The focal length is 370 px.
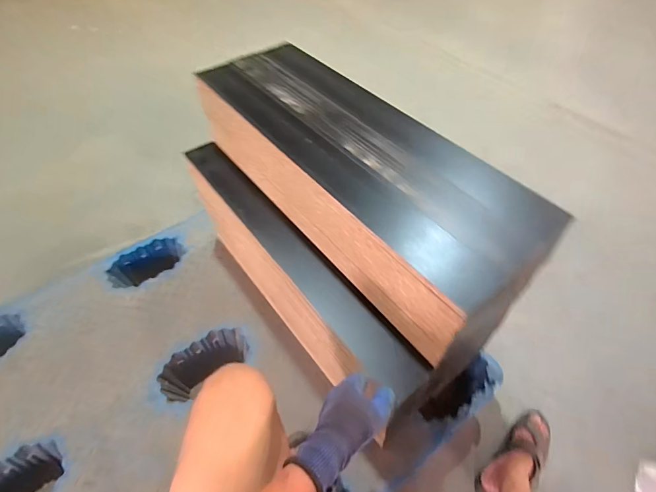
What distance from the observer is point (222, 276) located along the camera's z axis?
3.634ft

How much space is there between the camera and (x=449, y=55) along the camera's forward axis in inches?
94.00

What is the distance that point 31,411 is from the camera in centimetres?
86.0

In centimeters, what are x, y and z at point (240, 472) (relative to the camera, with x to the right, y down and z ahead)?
(-9.7, 25.2, 41.4)

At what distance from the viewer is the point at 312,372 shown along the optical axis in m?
0.949

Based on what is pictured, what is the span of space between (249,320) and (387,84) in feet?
5.798

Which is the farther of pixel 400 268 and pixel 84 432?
pixel 84 432

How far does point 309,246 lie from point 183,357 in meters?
0.488

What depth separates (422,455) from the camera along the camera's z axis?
0.825 m

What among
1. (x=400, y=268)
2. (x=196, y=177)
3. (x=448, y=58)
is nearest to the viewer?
(x=400, y=268)

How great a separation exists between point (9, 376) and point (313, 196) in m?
0.885

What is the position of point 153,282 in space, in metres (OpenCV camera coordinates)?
(-0.511, 0.107, 1.088)

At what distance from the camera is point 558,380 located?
103.4 cm

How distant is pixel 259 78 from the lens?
2.700 feet

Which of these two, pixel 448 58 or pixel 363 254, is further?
pixel 448 58

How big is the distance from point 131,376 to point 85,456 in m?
0.182

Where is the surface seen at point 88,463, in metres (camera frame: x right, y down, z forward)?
(-0.509, 0.463, 0.791)

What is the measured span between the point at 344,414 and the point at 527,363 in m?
0.881

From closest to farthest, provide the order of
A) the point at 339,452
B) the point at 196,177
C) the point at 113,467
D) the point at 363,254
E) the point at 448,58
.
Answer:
1. the point at 339,452
2. the point at 363,254
3. the point at 113,467
4. the point at 196,177
5. the point at 448,58

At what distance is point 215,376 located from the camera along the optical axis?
0.481 meters

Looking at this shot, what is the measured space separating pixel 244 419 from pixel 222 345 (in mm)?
640

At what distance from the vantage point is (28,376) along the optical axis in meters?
0.913

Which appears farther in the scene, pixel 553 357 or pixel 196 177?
pixel 553 357
